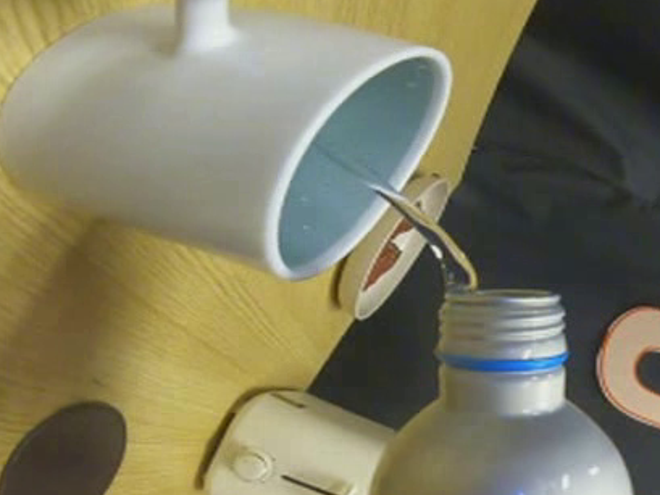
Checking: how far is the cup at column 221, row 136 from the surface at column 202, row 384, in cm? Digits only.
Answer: 30.2
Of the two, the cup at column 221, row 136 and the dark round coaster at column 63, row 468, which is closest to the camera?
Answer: cup
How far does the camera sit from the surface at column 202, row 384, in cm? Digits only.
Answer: 35.5
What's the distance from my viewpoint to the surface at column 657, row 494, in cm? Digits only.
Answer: 60.7
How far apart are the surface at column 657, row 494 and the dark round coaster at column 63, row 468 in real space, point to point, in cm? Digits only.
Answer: 80.6
